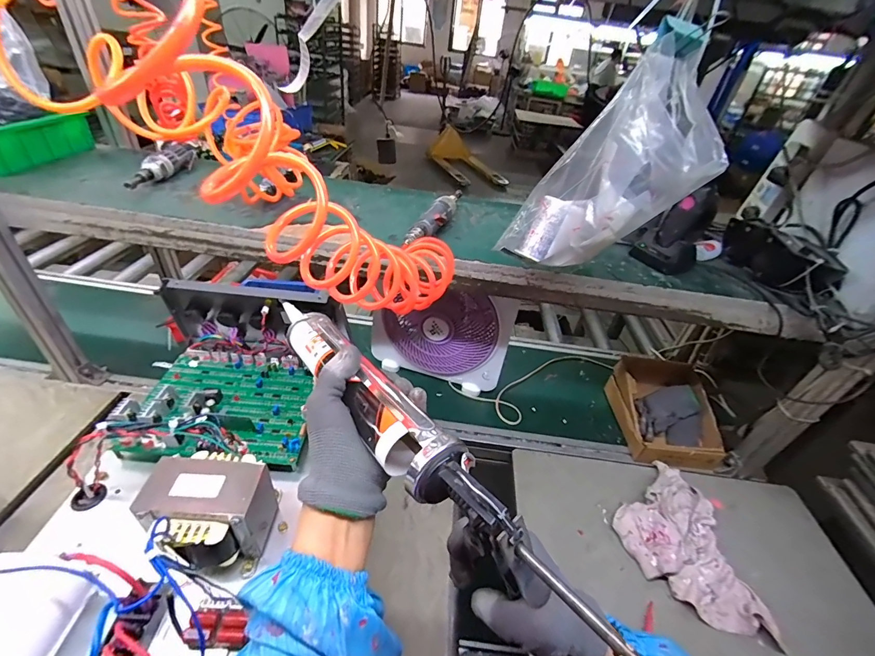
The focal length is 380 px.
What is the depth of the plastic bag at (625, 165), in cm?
44.6
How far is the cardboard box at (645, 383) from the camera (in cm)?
86.6
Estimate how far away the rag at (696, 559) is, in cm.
66.3
